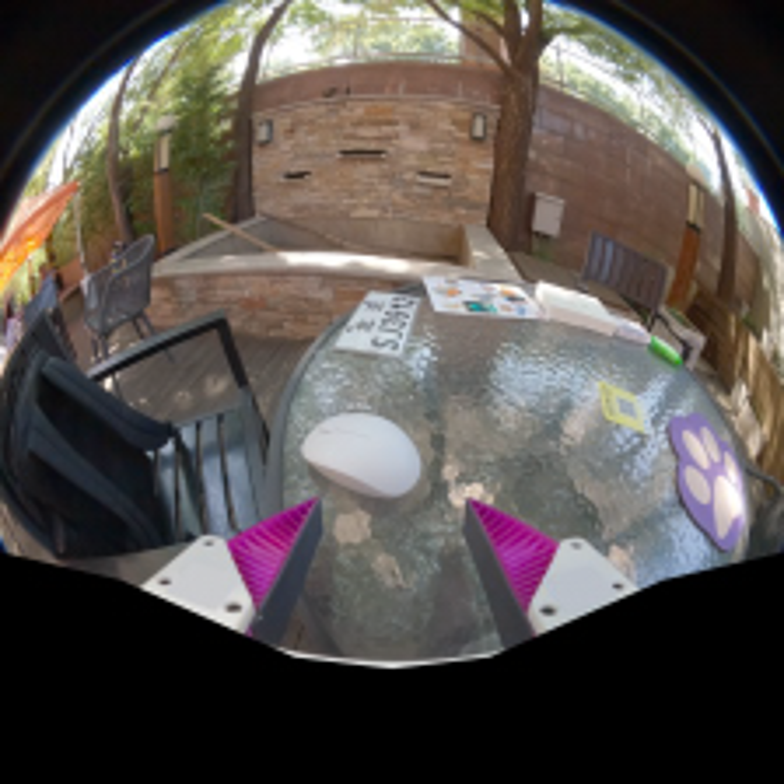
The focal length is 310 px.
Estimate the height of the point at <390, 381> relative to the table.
0 centimetres
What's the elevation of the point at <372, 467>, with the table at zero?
3 centimetres
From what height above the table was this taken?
21 centimetres
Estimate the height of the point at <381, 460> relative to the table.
3 centimetres
